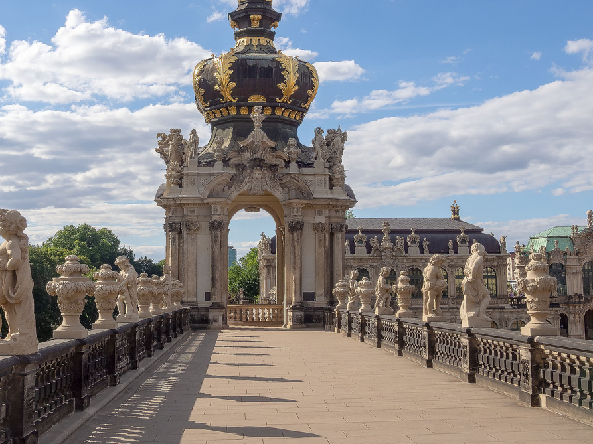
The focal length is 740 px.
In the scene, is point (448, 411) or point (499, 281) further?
point (499, 281)

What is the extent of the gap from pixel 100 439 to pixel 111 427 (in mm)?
799

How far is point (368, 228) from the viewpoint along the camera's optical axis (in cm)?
7593

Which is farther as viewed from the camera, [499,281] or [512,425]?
[499,281]

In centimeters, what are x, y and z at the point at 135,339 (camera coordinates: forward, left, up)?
(1601, 347, -252)

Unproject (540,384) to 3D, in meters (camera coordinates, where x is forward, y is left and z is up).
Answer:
(11.35, -3.61, -2.40)

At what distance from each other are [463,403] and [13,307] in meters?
7.07

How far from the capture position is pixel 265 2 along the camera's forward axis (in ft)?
128

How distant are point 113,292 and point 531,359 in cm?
730

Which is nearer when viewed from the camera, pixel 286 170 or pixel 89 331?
pixel 89 331

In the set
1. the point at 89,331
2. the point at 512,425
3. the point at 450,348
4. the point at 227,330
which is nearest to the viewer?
the point at 512,425

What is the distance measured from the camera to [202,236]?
3329cm

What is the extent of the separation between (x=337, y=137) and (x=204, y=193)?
725 cm

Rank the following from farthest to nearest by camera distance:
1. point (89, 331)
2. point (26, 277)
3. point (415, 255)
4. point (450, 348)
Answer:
1. point (415, 255)
2. point (450, 348)
3. point (89, 331)
4. point (26, 277)

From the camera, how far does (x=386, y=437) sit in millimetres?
9046

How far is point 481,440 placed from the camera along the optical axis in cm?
892

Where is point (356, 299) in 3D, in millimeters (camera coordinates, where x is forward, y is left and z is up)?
(29354, -2341, -3011)

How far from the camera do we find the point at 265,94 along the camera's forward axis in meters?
37.0

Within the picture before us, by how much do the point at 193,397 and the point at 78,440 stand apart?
3855 millimetres

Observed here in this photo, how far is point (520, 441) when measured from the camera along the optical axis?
29.0 ft

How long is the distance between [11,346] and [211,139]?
101 feet

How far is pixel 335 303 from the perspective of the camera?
33340 mm

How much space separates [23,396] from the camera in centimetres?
750
